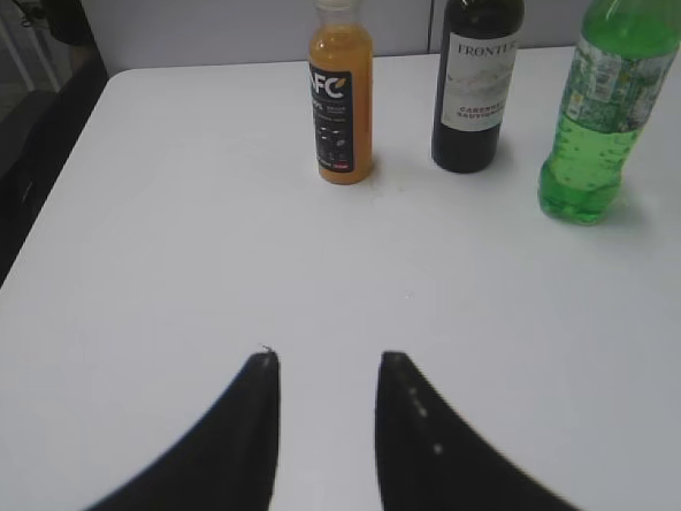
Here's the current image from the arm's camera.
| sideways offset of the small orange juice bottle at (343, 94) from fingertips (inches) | 0.7 to the right |
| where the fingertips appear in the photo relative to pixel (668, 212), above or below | below |
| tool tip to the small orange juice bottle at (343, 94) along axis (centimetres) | 37.0 |
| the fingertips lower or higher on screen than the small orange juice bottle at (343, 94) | lower |
